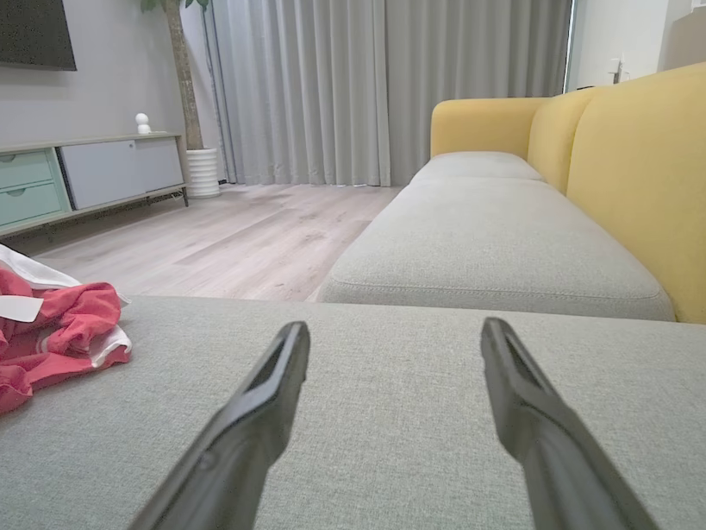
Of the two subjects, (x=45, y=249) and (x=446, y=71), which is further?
(x=446, y=71)

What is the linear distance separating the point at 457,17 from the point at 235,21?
182.3cm

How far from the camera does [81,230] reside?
8.440 feet

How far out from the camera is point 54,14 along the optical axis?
2.442m

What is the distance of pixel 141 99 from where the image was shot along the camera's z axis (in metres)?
3.196

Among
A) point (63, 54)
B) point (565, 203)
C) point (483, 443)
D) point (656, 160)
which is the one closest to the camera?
point (483, 443)

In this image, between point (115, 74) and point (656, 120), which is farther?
point (115, 74)

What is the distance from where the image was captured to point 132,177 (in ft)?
8.701

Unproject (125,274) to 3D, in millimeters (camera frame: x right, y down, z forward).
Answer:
(-928, 45, 1813)

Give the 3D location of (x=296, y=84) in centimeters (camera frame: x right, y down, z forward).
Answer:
(-46.5, -151.8, 375.9)

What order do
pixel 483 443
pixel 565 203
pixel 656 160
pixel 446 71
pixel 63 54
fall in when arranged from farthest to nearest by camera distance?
1. pixel 446 71
2. pixel 63 54
3. pixel 565 203
4. pixel 656 160
5. pixel 483 443

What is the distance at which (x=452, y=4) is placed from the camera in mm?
3279

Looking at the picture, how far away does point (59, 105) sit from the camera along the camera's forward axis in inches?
102.24

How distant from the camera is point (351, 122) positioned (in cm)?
371.8

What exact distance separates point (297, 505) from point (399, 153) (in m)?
3.661

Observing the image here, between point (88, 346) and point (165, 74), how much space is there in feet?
11.756

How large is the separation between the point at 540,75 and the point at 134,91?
2950 millimetres

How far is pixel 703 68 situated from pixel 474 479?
86.3 centimetres

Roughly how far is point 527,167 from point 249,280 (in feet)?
4.253

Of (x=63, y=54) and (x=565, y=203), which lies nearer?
(x=565, y=203)

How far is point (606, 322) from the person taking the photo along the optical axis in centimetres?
43.8

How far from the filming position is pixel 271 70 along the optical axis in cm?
378.6

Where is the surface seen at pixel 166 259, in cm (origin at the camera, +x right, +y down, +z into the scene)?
(-83.8, -2.1, 199.9)
